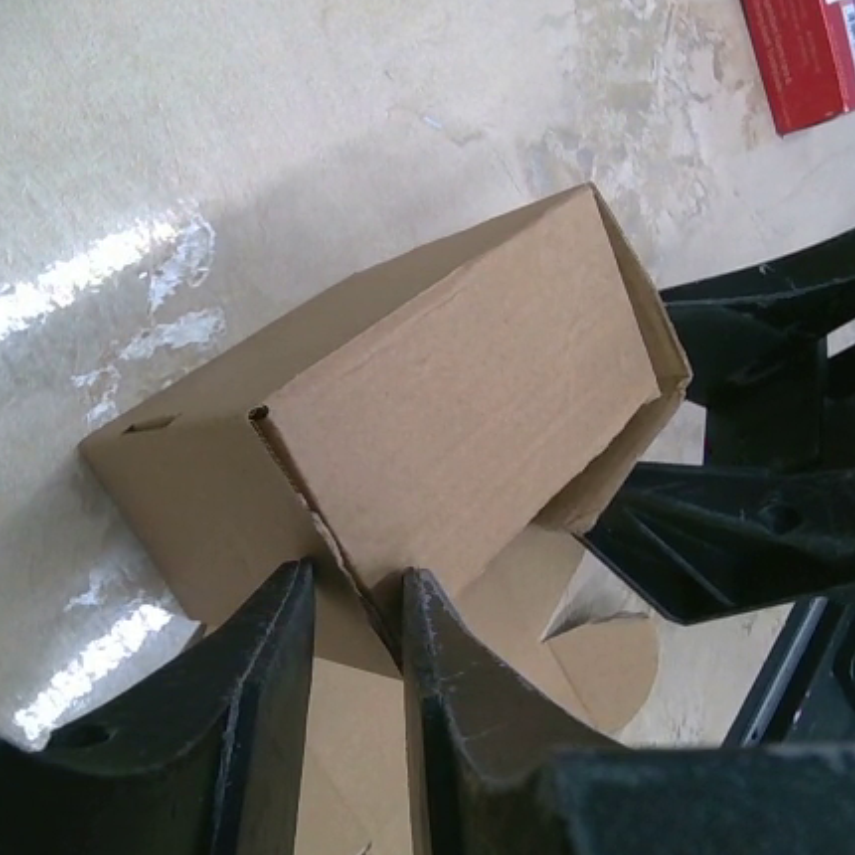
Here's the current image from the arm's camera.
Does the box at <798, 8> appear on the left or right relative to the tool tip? With respect to the fingers, the box at <798, 8> is located on the right.
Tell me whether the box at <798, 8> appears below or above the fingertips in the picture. In the picture, the box at <798, 8> is above the fingertips.
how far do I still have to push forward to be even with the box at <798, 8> Projected onto the approach axis, the distance from the fingertips to the box at <798, 8> comes to 37.5 centimeters.
